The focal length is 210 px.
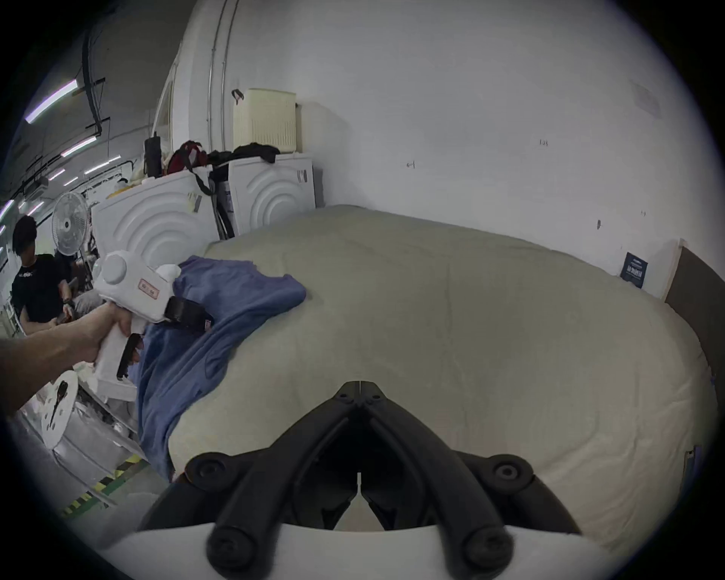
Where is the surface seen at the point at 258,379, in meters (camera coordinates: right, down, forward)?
(-0.130, 0.111, 0.234)

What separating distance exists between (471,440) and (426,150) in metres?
1.123

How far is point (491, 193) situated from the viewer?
0.804 meters

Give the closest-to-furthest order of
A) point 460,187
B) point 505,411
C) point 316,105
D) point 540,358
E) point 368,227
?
point 505,411
point 540,358
point 368,227
point 460,187
point 316,105

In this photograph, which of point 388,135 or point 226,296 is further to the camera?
point 388,135

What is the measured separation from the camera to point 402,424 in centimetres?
6.9

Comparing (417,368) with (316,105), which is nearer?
(417,368)

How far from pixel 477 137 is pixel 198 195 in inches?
49.08

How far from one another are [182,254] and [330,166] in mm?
1012

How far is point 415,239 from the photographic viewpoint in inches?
25.76

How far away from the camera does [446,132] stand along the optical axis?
78.4 centimetres

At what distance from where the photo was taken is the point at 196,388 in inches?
7.94

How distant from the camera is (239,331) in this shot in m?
0.293

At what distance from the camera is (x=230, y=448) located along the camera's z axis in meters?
0.153

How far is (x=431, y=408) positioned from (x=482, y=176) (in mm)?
995

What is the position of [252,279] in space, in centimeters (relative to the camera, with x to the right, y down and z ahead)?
(-24.1, -2.4, 43.1)

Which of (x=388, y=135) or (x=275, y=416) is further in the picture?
(x=388, y=135)

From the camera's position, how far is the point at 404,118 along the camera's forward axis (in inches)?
33.52

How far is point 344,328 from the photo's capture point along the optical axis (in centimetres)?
31.1

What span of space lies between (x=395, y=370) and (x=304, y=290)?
0.219m

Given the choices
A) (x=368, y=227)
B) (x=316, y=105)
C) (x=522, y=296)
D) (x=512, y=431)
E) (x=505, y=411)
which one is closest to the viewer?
(x=512, y=431)

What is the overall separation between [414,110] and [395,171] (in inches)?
14.03

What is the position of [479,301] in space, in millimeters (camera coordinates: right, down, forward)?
(216, 21, 359)
